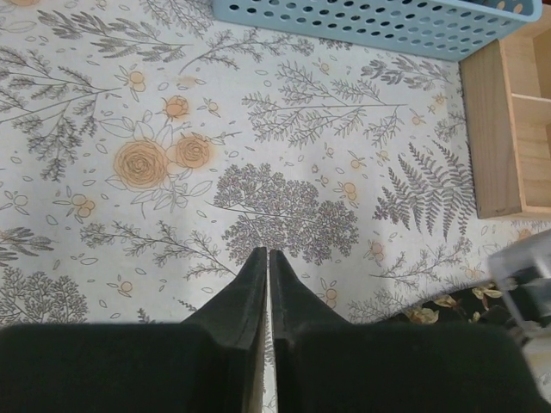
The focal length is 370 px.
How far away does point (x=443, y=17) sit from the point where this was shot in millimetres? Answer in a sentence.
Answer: It's about 319 mm away.
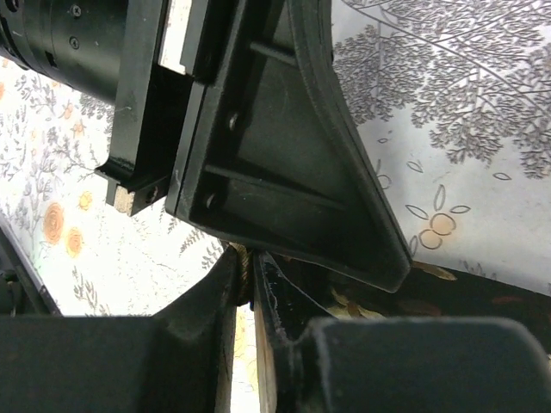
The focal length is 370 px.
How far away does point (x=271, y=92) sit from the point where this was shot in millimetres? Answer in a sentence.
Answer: It's about 115 mm away.
